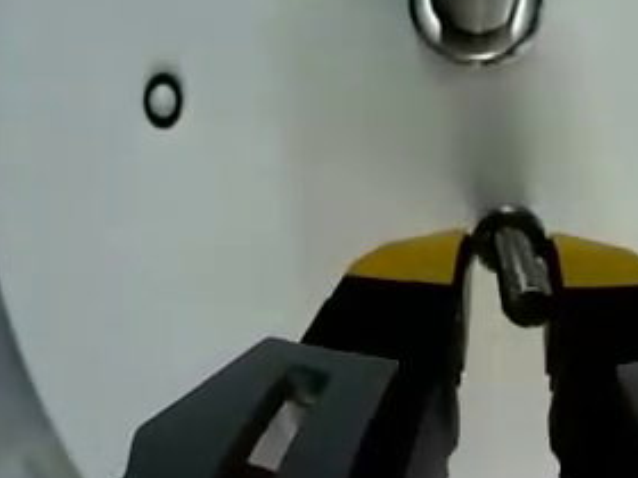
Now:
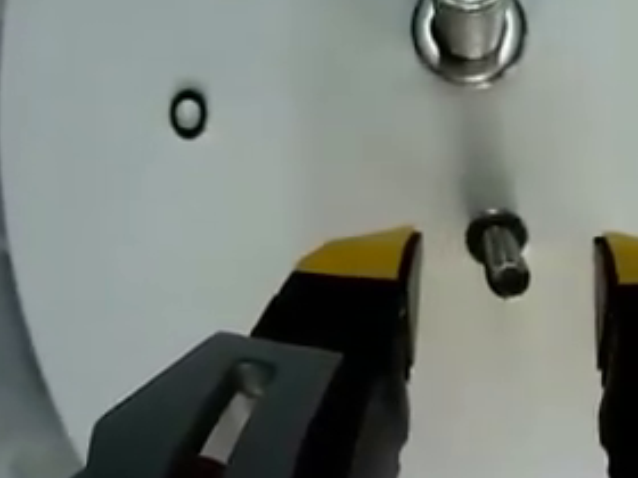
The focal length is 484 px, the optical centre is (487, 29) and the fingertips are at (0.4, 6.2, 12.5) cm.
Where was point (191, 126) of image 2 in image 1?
[166, 113]
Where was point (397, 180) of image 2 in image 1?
[396, 174]
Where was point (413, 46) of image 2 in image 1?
[411, 22]
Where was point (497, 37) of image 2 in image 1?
[510, 8]
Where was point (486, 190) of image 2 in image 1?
[498, 184]
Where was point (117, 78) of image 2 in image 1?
[95, 61]
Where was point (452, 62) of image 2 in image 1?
[456, 38]
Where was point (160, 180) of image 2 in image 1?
[137, 174]
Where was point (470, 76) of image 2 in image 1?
[477, 54]
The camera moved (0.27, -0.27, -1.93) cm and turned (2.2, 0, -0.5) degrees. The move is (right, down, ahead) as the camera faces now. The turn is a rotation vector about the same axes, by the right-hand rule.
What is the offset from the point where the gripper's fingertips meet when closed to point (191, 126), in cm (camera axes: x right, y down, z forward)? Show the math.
In image 1: (166, 113)
Lens distortion: too large to triangulate
Estimated depth ≈ 15.8 cm
Right of the camera ≈ -11.4 cm
Down from the camera ≈ 3.7 cm
Offset = (right, down, depth) - fingertips = (-11.4, 3.7, 15.8) - (0.4, 6.2, 12.5) = (-11.8, -2.5, 3.3) cm
Between the fingers? no
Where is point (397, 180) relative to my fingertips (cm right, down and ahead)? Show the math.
In image 1: (396, 174)
Lens distortion: too large to triangulate
Estimated depth ≈ 15.6 cm
Right of the camera ≈ -3.0 cm
Down from the camera ≈ 5.1 cm
Offset = (right, down, depth) - fingertips = (-3.0, 5.1, 15.6) - (0.4, 6.2, 12.5) = (-3.4, -1.1, 3.1) cm
Between the fingers? no
